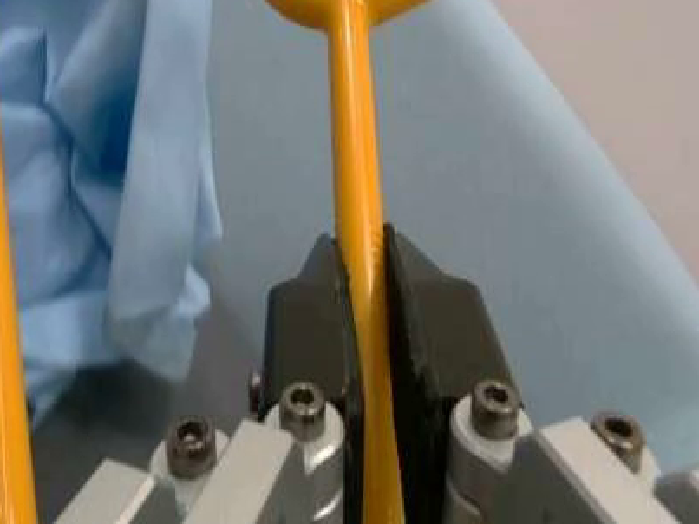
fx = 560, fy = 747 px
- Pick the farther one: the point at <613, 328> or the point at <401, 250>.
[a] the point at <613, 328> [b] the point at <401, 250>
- a
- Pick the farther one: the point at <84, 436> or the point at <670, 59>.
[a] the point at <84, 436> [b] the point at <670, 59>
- b
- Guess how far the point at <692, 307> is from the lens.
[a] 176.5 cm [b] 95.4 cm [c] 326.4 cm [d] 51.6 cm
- d
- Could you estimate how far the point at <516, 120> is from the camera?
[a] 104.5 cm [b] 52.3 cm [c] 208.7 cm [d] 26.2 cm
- b
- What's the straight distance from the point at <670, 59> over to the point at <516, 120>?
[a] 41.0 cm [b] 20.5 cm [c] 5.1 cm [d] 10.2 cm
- b
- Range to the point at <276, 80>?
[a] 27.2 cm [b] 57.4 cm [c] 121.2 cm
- b
